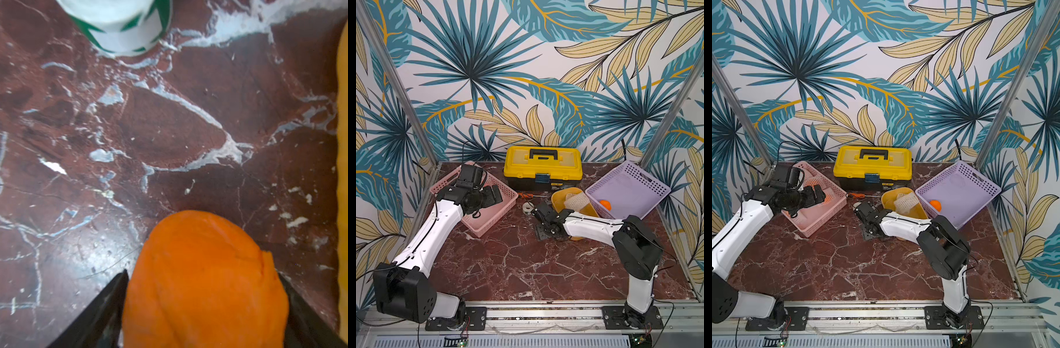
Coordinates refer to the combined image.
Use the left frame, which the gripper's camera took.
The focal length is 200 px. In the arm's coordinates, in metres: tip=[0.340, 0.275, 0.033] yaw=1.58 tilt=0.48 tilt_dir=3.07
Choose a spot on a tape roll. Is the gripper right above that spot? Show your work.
Tape roll: at (119, 23)
Spot straight below the gripper: (196, 264)
Gap right in the image ≈ -0.036 m
Gap up in the image ≈ 0.109 m
Image right, in the arm's axes = (cos(yaw), sin(yaw)) = (cos(1.58), sin(1.58)) = (-0.009, 1.000)
Image up, in the arm's axes = (-sin(yaw), cos(yaw)) = (-1.000, -0.009)
Move = gap right · image right + gap up · image up = -0.036 · (-0.009, 1.000) + 0.109 · (-1.000, -0.009) = (-0.109, -0.037) m
New position = tip + move = (0.340, 0.275) + (-0.109, -0.037) = (0.231, 0.238) m
Length of the move = √((-0.109)² + (-0.037)²) = 0.115 m
Lined up (within 0.02 m)? 0.115 ≥ 0.02, so no
